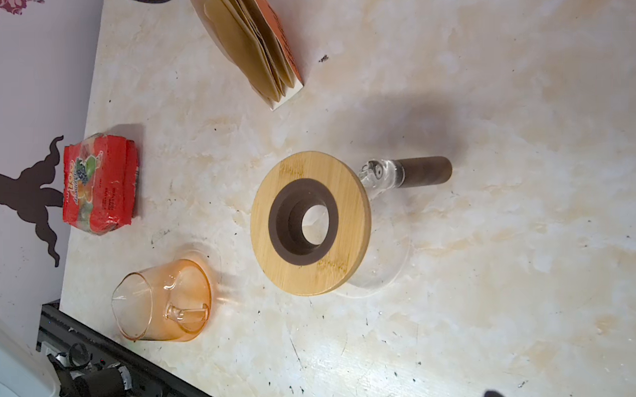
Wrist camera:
Report the depth value at point [133, 180]. Answer: 543 millimeters.
Report the depth value at point [241, 26]. Answer: 377 millimeters.
Report the depth value at the orange pack seen at [255, 38]. Answer: 382 millimeters.
Report the depth value at point [230, 119]. Answer: 470 millimeters.
